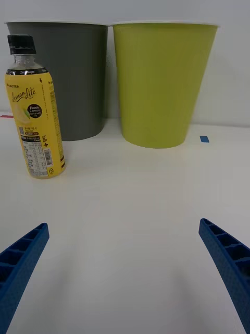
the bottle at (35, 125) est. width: 2.5 in
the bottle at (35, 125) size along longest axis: 8.1 in
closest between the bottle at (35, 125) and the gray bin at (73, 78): the bottle
